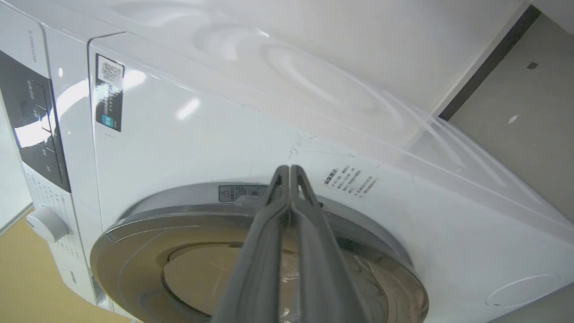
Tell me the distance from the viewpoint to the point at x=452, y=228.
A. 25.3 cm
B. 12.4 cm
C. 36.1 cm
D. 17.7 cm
A

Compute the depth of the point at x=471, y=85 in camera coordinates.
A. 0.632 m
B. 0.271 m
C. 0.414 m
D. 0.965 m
A

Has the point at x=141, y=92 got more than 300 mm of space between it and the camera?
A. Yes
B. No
B

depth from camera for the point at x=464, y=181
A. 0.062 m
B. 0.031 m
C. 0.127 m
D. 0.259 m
D

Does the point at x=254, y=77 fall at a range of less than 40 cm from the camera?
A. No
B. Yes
B

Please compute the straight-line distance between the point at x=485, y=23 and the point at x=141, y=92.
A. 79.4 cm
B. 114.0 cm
A

